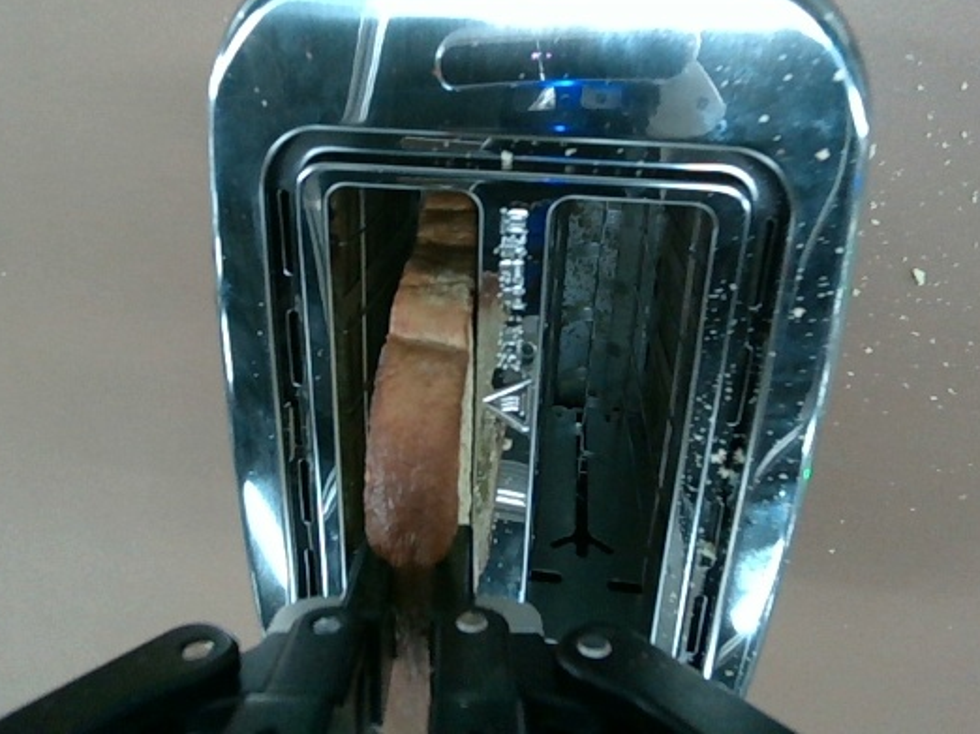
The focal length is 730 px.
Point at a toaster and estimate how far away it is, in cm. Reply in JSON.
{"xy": [637, 94], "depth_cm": 14.9}
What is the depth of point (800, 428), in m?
0.17
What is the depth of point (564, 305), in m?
0.20
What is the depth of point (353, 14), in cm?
15.1
